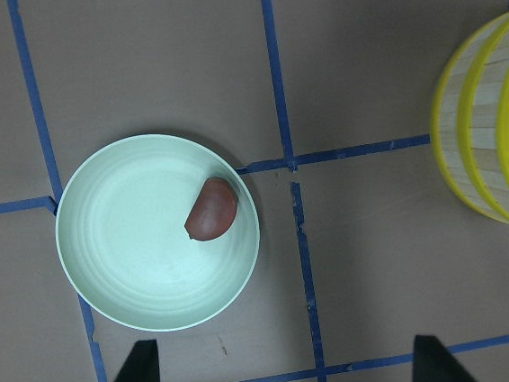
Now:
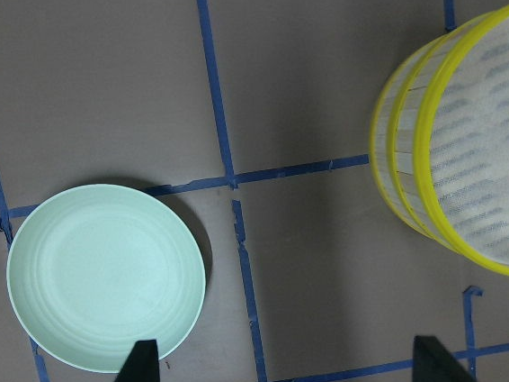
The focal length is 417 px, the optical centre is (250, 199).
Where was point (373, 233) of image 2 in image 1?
[433, 215]
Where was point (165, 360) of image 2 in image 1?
[222, 345]
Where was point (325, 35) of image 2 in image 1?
[387, 12]
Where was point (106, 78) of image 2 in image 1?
[165, 59]
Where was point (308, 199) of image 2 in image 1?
[368, 180]
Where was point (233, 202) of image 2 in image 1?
[292, 184]
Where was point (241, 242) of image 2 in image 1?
[300, 225]
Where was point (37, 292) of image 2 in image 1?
[95, 278]
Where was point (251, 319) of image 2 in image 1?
[309, 303]
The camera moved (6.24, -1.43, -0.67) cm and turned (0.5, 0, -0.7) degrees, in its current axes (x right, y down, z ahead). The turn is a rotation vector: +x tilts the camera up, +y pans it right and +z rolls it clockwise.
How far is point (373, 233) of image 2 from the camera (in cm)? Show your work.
In image 1: (433, 215)
Lens distortion: small
With the camera's turn undone = (433, 215) rotated by (-0.5, 0, 0.7) degrees = (433, 221)
Parallax in x = 433 - 373 = 60 px
Pixels from centre = 433 - 250 = 183 px
Depth = (focal length * move right - pixels from centre * move ahead) / parallax = (417 * 6.24 - 183 * (-0.67)) / 60 = (2602.08 - (-122.61)) / 60 = 2724.69 / 60 = 45.4 cm
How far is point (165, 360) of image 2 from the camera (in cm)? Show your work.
In image 1: (222, 345)
Lens distortion: small
With the camera's turn undone = (222, 345) rotated by (-0.5, 0, 0.7) degrees = (220, 349)
Parallax in x = 220 - 165 = 55 px
Pixels from centre = 220 - 250 = -30 px
Depth = (focal length * move right - pixels from centre * move ahead) / parallax = (417 * 6.24 - (-30) * (-0.67)) / 55 = (2602.08 - 20.1) / 55 = 2581.98 / 55 = 46.9 cm
